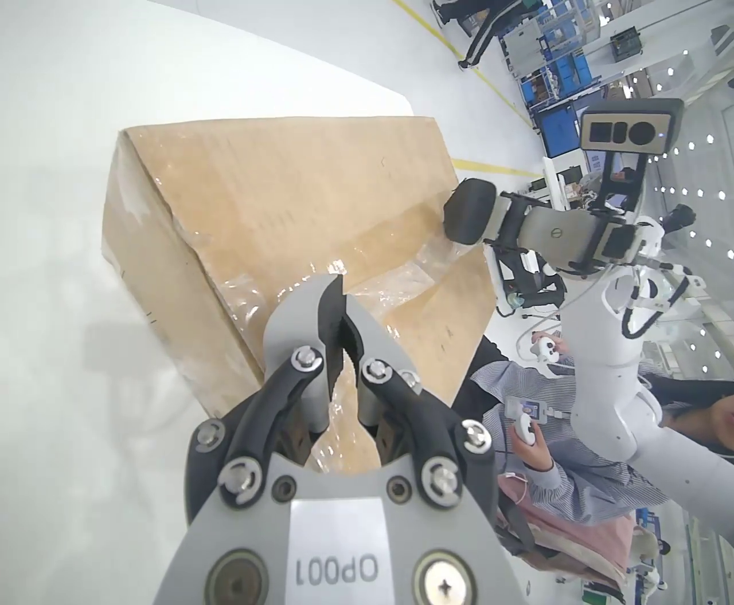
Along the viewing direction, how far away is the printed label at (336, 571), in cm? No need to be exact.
Depth: 5 cm.
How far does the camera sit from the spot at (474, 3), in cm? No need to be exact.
It's 336 cm away.
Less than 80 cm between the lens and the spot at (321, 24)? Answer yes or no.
no
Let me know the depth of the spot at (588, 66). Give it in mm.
Roughly 4628 mm from the viewpoint.
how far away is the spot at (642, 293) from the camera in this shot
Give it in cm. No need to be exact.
The spot at (642, 293) sits about 25 cm away.
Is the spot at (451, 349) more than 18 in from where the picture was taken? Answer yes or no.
no
